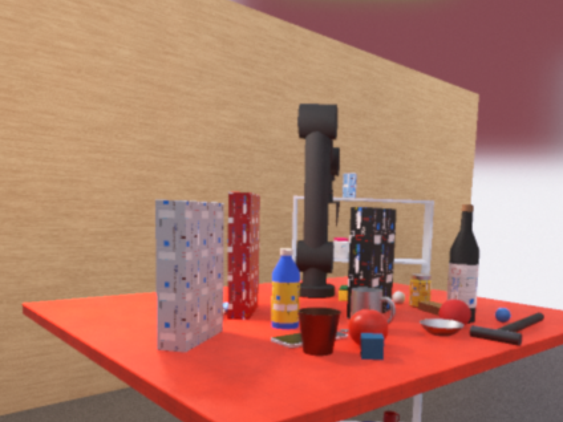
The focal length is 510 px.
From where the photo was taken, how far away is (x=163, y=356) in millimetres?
932

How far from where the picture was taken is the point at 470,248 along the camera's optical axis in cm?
125.0

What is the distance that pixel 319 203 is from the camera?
1.604 metres

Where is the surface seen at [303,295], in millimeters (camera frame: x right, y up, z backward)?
(70, -267, -1597)

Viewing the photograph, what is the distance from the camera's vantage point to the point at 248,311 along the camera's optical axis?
4.110ft

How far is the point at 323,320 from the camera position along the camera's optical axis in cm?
92.9

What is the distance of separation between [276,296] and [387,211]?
0.397m

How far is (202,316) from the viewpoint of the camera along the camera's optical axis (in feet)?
3.377

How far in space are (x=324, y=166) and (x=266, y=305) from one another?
465 mm

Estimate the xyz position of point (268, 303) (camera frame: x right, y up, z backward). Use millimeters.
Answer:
(-35, -273, -1494)

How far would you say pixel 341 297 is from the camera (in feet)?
5.094

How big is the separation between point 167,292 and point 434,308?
0.752m

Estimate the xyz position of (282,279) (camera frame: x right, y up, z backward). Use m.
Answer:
(0.003, -0.157, -1.158)

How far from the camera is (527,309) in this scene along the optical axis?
1.454 m

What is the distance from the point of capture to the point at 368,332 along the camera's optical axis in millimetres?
974
